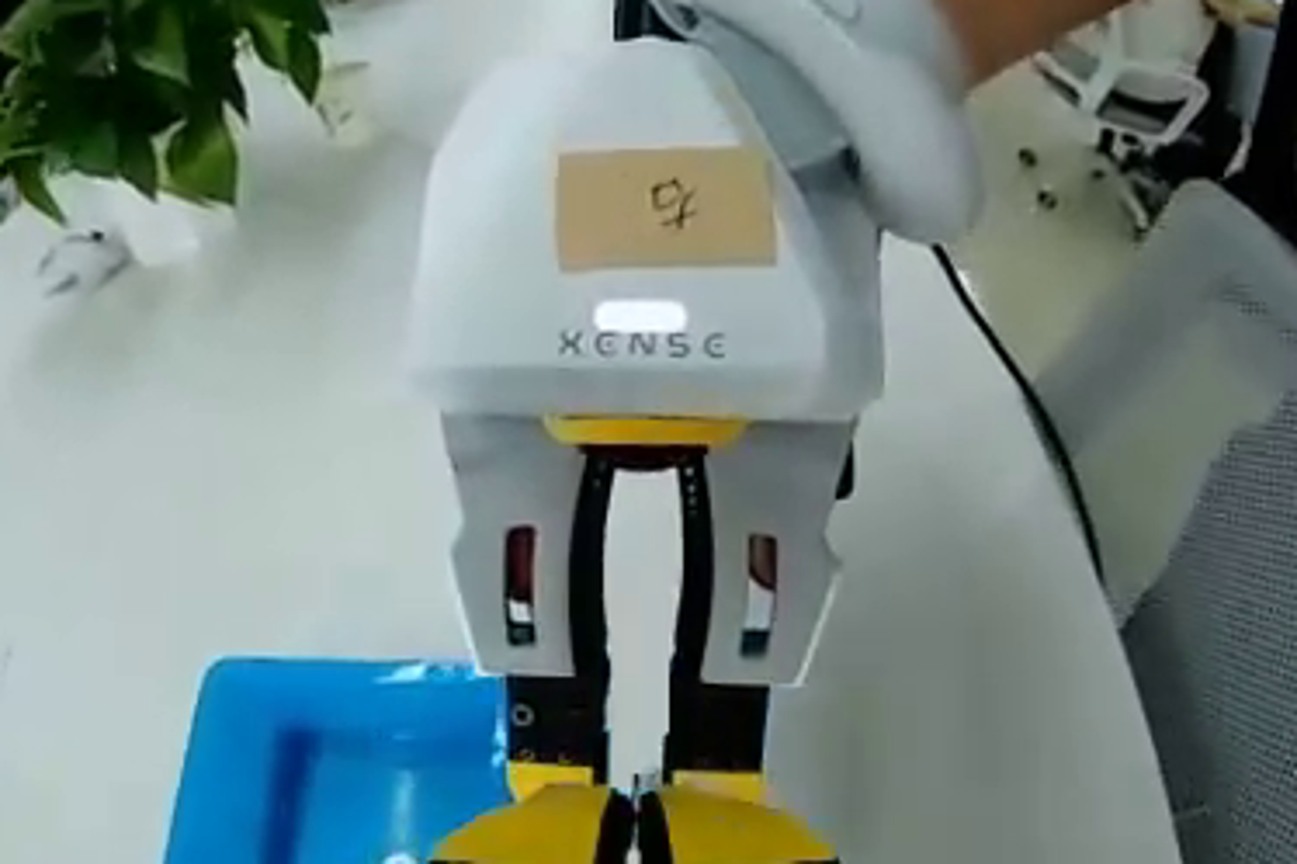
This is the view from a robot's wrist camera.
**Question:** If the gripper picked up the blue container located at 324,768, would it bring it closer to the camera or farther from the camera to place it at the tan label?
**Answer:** closer

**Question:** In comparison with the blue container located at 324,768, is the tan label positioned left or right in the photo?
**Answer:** right

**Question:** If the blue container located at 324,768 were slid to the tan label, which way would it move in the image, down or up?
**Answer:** up

